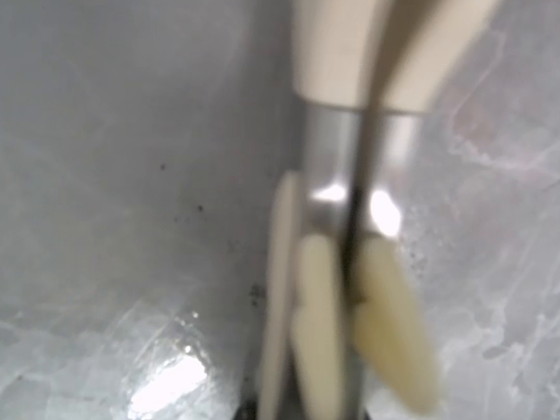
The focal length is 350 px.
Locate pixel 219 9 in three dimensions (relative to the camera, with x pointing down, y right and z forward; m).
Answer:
(-0.033, -0.010, 0.063)

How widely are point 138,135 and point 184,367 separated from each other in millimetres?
53

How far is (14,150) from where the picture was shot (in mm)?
68

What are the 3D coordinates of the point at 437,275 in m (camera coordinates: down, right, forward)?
(0.015, 0.039, 0.084)

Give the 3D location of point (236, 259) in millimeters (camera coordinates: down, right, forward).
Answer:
(10, -9, 78)

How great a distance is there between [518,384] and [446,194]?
0.064 m

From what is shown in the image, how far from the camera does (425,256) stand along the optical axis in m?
0.082

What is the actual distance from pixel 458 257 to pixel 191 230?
6.3 centimetres

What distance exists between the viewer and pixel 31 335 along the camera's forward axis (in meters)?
0.080

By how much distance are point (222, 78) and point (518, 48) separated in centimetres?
5.9

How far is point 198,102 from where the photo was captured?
6.8cm

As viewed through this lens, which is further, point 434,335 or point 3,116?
point 434,335

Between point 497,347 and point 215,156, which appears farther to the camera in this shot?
point 497,347

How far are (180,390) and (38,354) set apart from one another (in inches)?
1.29

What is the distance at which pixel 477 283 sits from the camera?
0.086 meters

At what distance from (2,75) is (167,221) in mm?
36

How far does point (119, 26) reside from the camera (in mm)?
63

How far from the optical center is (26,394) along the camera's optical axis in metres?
0.084

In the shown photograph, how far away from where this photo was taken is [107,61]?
6.5 centimetres

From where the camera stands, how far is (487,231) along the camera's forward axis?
8.1cm
